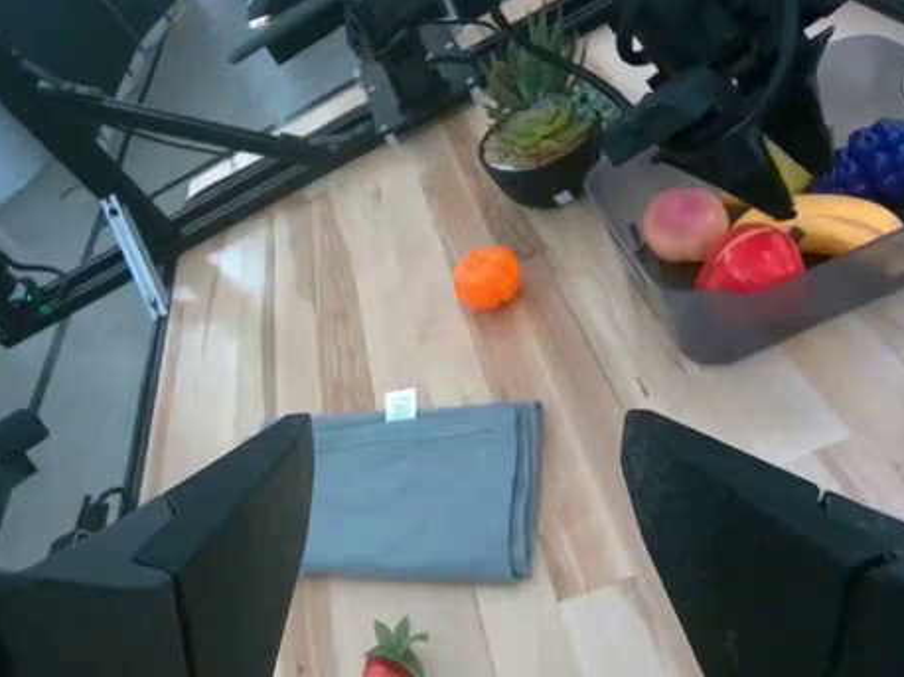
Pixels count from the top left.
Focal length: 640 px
### If this photo were flipped vertically, would the red fruit at <747, 259> appear on the left or right side of the gripper?
right

### Which side should I shove the banana from, right or left, so it slides out of the frame across the closer side edge?
left

### If the banana were pushed farther away from the gripper in the camera view, which side of the gripper would it end up on, right or left?
right

